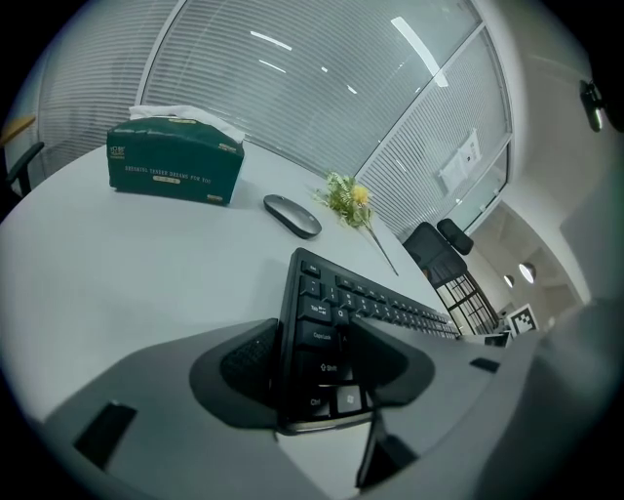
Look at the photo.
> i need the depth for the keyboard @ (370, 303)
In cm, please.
11.9 centimetres
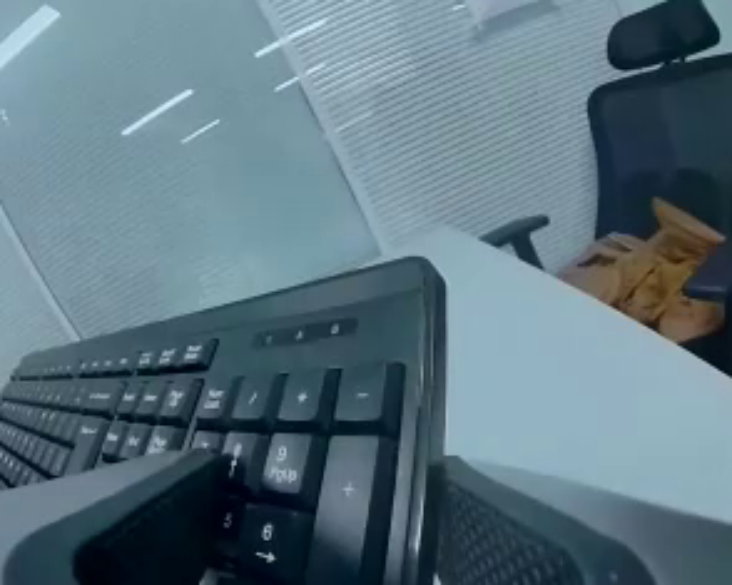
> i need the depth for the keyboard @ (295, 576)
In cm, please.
8.6 centimetres
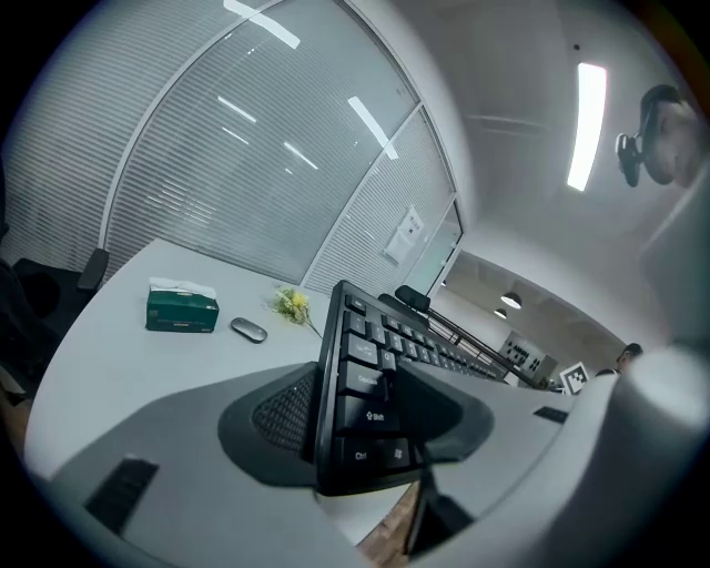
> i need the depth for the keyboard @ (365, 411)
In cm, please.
7.8 centimetres
